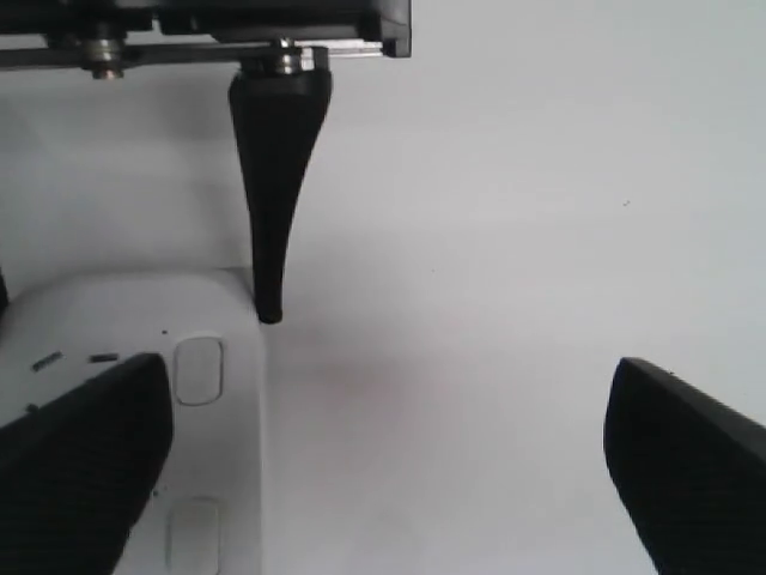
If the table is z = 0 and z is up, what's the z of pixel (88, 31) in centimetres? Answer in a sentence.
Its height is 9.9 cm.
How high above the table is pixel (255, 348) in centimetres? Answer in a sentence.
Its height is 2.6 cm.
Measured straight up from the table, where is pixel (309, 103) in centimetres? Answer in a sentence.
Its height is 8.0 cm.
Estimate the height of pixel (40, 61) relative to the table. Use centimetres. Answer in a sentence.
Its height is 7.6 cm.
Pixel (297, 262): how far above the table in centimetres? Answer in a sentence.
It's 0.0 cm up.
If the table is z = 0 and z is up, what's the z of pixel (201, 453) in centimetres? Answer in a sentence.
It's 2.8 cm up.
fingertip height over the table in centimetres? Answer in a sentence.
The tips are 7.0 cm up.
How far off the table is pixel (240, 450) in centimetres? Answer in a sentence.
It's 2.7 cm up.
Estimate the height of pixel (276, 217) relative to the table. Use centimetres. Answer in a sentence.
It's 5.4 cm up.
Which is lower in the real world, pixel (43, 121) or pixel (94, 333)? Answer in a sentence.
Pixel (43, 121) is lower.
